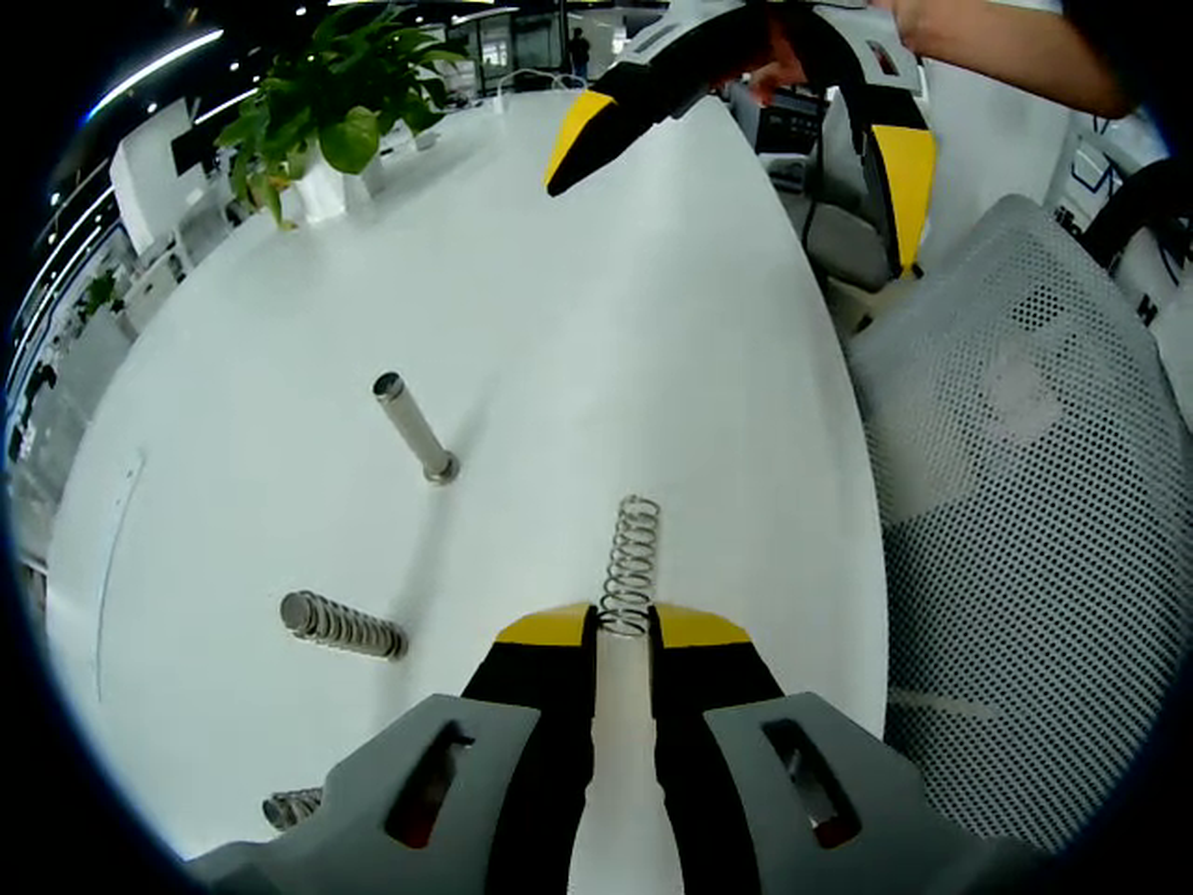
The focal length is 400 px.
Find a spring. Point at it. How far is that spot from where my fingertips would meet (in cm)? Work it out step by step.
Where the fingertips would meet: at (625, 624), depth ≈ 11.6 cm
Spring: at (634, 550), depth ≈ 14.7 cm
Ahead = object depth − fingertip depth = 14.7 − 11.6 = 3.1 cm
Right of the fingertips ≈ 0.4 cm
Down from the fingertips ≈ -1.6 cm
Distance = √(ahead² + right² + down²) = √(3.1² + 0.4² + (-1.6)²) = 3.5 cm
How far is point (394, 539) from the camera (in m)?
0.147
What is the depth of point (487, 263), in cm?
26.5
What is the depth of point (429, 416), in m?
0.184
